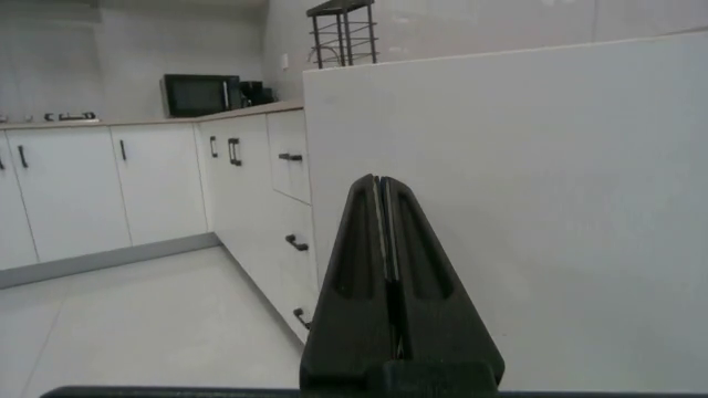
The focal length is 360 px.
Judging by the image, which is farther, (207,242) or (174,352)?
(207,242)

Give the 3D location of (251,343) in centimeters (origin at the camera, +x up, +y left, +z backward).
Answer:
(-50.4, 35.8, -128.0)

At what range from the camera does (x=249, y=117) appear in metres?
1.212

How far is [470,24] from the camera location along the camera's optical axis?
3.761 feet

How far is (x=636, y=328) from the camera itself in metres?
0.272

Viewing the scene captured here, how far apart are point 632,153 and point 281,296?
1.030 metres

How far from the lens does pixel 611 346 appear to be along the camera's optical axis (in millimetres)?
290

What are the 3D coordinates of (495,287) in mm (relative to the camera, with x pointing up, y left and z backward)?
(-91, -147, -379)

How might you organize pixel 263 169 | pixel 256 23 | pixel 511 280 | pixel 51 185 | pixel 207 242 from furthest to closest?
pixel 256 23
pixel 207 242
pixel 51 185
pixel 263 169
pixel 511 280

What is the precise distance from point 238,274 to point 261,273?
547mm

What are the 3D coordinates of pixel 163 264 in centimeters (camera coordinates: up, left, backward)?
(-36.1, 106.5, -203.0)

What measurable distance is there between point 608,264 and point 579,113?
0.122 meters

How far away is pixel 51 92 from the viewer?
2084 mm

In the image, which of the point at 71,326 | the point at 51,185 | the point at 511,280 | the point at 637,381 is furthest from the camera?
the point at 51,185

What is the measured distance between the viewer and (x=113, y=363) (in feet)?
3.926

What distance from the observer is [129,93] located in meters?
2.286

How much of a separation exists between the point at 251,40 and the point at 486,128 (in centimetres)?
264.9

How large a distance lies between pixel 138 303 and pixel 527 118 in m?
1.766

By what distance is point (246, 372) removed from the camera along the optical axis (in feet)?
3.698

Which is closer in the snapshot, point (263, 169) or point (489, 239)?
point (489, 239)

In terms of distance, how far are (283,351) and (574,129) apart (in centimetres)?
116.3

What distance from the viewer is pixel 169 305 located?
1566mm

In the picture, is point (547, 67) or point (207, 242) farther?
point (207, 242)
